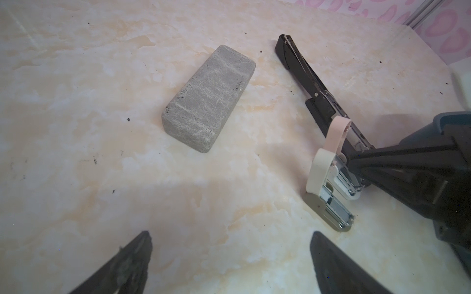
Let me know the depth of the big grey speckled block located at x=208, y=99.
0.207 metres
What's the left-right and up-down distance between where the gripper is pointing and the big grey speckled block located at x=208, y=99?
left 0.023 metres, up 0.044 metres
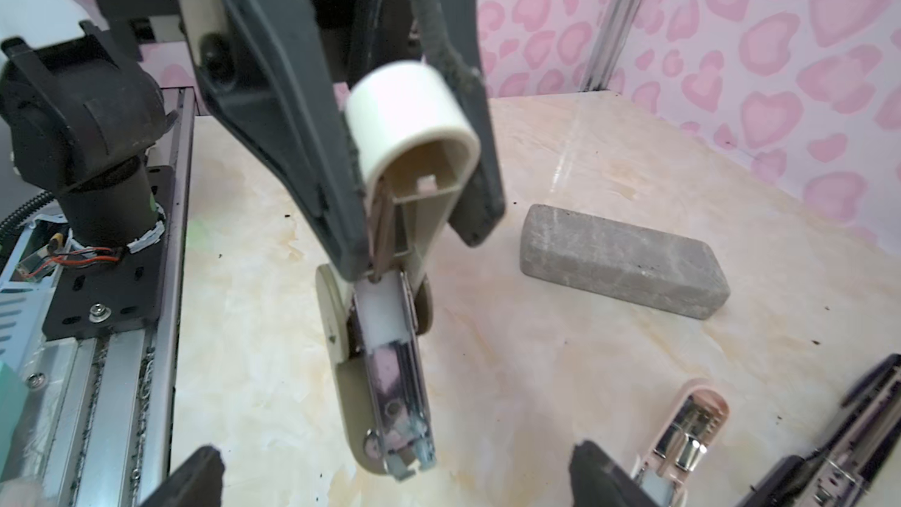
Let me know the depth of the metal rail located at x=109, y=386.
0.266 metres
What's the left-right and up-down distance between where the gripper is pointing and the small cream-white stapler located at x=392, y=366?
right 0.001 metres, up 0.008 metres
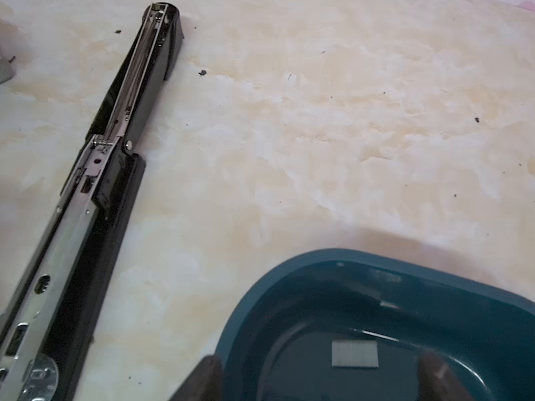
Let me know the depth of the blue tray located at x=490, y=294.
0.151 metres
